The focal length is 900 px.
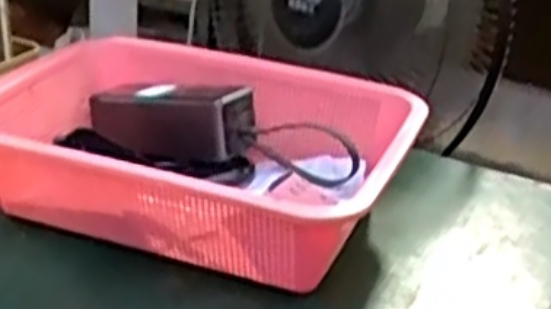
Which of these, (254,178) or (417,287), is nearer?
(417,287)

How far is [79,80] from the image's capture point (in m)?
0.731

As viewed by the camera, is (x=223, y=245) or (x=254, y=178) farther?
(x=254, y=178)

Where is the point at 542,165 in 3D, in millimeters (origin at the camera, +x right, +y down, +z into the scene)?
(635, 26, 2157)

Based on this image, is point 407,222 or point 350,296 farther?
point 407,222

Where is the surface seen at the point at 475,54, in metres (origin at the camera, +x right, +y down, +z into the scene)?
(0.176, -0.087, 0.797)

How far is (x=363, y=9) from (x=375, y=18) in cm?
1.4

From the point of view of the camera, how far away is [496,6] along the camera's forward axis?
76.3 cm

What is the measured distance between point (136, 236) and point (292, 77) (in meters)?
0.190

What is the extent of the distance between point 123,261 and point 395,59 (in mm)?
373

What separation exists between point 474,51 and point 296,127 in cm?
19.9

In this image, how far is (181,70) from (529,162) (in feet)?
5.269

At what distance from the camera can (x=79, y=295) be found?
565 mm

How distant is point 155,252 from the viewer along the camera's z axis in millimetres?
591

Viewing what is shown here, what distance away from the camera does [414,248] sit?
0.627m

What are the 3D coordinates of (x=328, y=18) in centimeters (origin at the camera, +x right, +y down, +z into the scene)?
(5.0, -12.8, 84.8)

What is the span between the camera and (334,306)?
56.9 centimetres

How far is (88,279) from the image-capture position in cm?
58.2

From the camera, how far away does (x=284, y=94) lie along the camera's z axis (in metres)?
0.698

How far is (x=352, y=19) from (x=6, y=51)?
315 millimetres

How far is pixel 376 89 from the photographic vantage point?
66.5 cm
